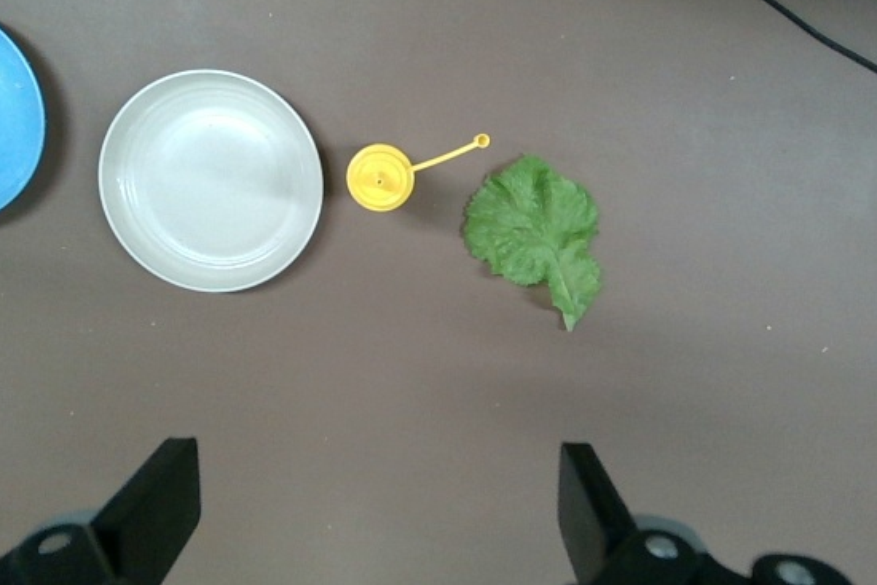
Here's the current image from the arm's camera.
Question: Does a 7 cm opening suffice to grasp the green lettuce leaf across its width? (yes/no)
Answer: No

